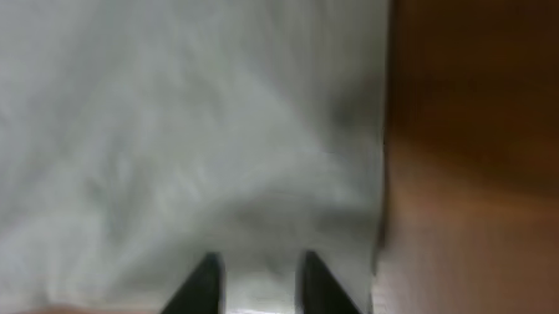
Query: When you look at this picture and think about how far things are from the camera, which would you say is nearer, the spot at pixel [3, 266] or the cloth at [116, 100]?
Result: The cloth at [116, 100].
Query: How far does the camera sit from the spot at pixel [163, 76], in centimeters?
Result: 15.3 cm.
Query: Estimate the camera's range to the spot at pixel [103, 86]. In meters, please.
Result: 0.161 m.
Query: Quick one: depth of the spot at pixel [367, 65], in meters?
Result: 0.133 m.
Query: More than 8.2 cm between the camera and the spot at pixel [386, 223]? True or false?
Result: True.
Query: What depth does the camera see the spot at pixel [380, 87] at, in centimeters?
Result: 13.3 cm.
